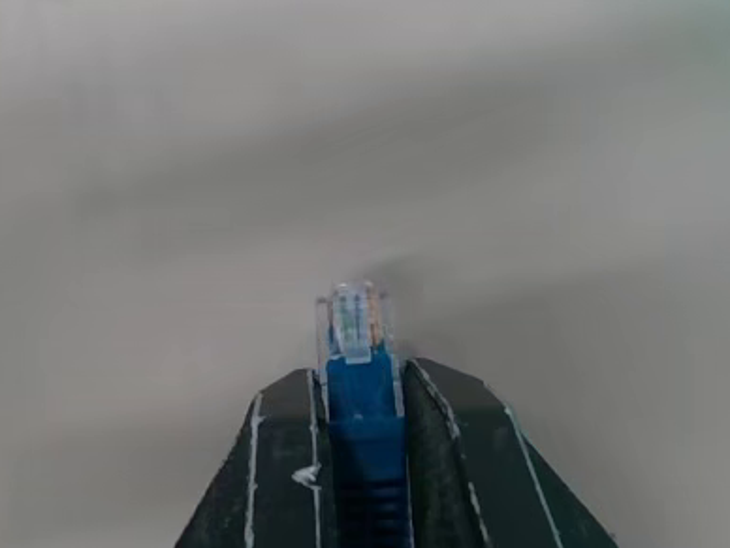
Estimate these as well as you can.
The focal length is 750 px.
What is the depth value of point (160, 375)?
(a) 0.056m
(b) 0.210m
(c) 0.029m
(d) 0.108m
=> d
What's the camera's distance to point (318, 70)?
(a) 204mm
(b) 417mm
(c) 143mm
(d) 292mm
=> c
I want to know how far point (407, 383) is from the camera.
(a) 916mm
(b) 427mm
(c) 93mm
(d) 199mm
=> c
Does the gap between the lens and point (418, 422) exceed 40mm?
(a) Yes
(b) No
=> a
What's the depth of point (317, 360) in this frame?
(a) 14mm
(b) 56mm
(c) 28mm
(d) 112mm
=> d
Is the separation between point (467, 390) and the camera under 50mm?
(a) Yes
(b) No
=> b
